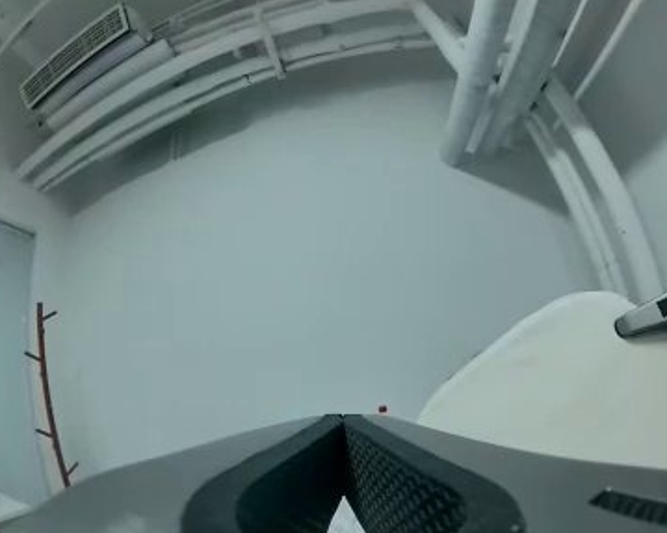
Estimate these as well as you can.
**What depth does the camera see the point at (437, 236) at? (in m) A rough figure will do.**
Around 1.25 m

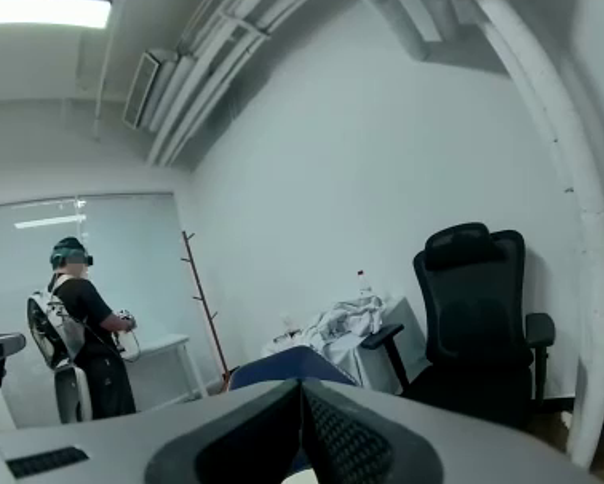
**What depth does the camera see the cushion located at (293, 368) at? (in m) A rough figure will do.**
Around 0.71 m

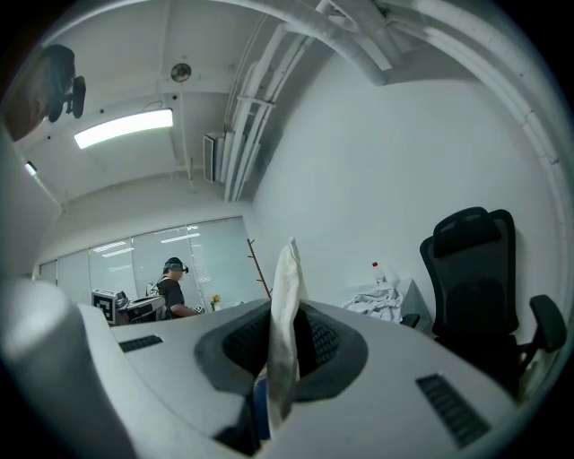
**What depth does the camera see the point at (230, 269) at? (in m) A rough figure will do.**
Around 2.12 m

